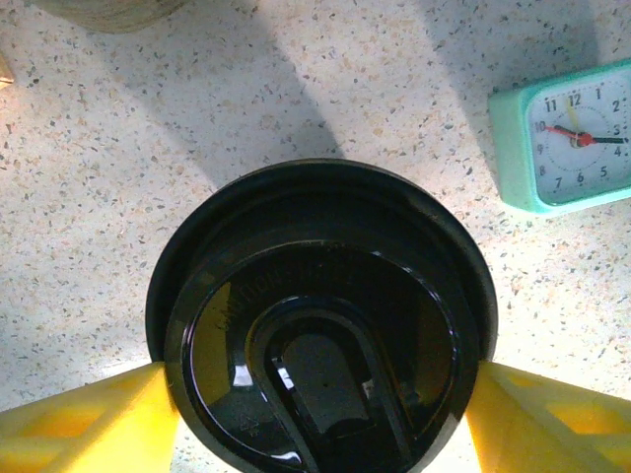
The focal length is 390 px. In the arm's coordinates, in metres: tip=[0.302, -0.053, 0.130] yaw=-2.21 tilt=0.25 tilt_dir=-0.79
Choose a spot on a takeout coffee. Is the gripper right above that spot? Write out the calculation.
Takeout coffee: at (315, 325)
Spot straight below the gripper: (322, 383)
Gap right in the picture ≈ -0.001 m
Gap up in the picture ≈ 0.018 m
Picture right, in the arm's axes = (cos(yaw), sin(yaw)) = (cos(-2.21), sin(-2.21)) = (-0.597, -0.803)
Picture up, in the arm's axes = (-sin(yaw), cos(yaw)) = (0.803, -0.597)
Move = gap right · picture right + gap up · picture up = -0.001 · (-0.597, -0.803) + 0.018 · (0.803, -0.597) = (0.015, -0.010) m
Target = tip + move = (0.302, -0.053) + (0.015, -0.010) = (0.317, -0.063) m
Length of the move = √(0.015² + (-0.010)²) = 0.018 m
Lined up (within 0.02 m)? 0.018 < 0.02, so yes
